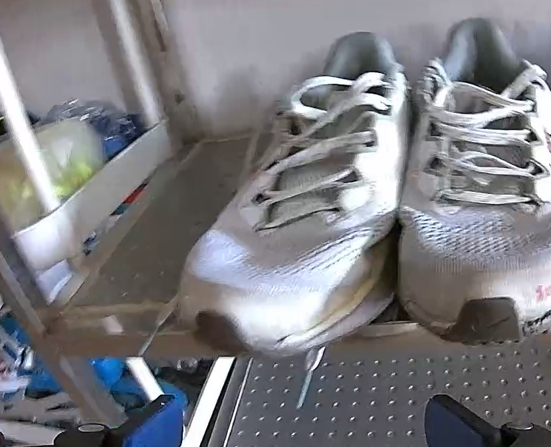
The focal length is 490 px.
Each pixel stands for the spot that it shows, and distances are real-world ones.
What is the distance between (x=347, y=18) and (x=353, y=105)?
0.251 metres

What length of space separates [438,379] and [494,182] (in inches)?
13.92

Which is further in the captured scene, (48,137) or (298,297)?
(48,137)

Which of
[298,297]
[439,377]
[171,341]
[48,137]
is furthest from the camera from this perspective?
[439,377]

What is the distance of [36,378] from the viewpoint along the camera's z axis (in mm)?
494

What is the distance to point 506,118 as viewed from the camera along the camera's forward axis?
0.208 m

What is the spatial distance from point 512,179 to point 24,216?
1.048ft

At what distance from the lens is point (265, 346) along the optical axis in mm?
171

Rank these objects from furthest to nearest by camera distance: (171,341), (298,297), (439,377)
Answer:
(439,377) > (171,341) > (298,297)

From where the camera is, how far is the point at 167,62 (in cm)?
47.6

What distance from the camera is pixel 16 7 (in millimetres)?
486

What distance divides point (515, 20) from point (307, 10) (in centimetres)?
19.6

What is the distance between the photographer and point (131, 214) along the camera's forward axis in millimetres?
400

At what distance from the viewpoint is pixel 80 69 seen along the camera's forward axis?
51.4cm

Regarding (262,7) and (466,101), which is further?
(262,7)

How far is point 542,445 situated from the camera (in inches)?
2.88

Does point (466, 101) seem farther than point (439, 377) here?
No

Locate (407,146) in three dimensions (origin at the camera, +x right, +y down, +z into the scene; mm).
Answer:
(63, -38, 229)

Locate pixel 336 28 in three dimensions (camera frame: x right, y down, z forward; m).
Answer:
(0.055, -0.187, 0.442)

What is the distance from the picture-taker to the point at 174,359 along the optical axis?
0.252 metres

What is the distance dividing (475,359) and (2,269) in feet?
1.531

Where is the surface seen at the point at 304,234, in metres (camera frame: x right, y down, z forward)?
(0.012, 0.005, 0.207)

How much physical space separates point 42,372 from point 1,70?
0.340m
